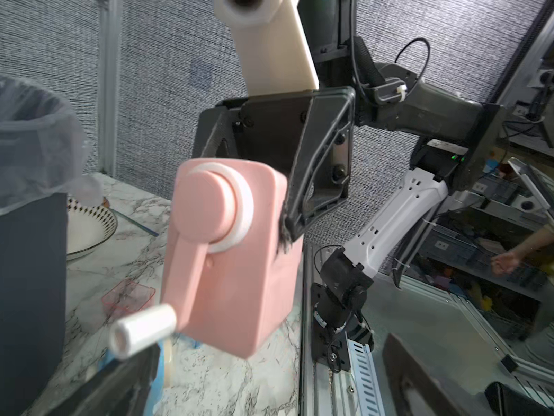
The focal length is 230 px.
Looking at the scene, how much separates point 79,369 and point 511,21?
969 millimetres

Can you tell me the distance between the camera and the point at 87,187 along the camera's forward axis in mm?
211

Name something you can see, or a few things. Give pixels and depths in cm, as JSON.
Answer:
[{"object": "pink pencil sharpener", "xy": [231, 259], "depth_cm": 9.3}, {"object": "white knob", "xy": [141, 331], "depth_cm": 7.0}]

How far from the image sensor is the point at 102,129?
674mm

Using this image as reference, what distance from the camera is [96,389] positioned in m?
0.057

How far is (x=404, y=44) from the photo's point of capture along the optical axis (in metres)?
0.565

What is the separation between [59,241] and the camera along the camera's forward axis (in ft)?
0.671

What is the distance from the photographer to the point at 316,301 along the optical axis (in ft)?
1.685

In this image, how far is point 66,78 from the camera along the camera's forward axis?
21.68 inches

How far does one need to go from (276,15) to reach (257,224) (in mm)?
104

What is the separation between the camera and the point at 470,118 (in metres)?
0.356

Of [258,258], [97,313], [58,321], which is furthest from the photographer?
[97,313]

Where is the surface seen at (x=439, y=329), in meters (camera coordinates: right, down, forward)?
(0.415, 0.293, 0.611)

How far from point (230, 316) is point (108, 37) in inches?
31.90

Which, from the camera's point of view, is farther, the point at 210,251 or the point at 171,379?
the point at 171,379

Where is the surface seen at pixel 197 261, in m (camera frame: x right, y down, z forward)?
(-0.031, 0.020, 0.089)

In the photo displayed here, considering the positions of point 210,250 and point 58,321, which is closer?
point 210,250

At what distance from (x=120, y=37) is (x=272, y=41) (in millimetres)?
735
